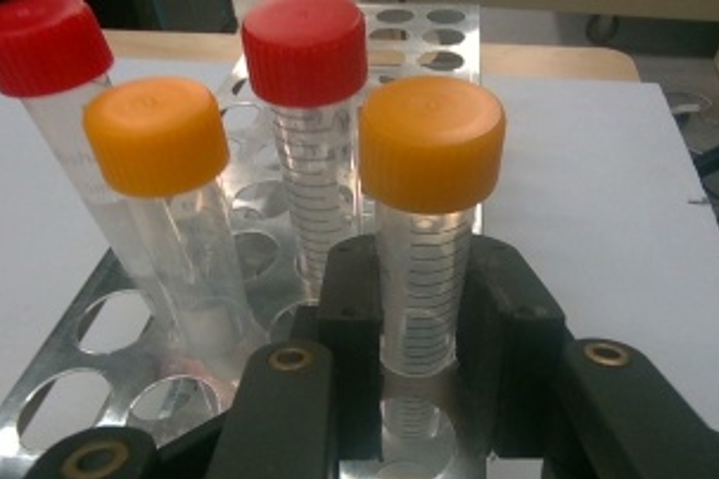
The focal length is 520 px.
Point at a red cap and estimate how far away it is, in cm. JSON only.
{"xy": [302, 36], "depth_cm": 8.1}
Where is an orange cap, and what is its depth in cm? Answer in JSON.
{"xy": [433, 117], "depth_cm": 6.2}
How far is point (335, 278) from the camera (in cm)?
8.6
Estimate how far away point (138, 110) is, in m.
0.080
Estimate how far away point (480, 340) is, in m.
0.085
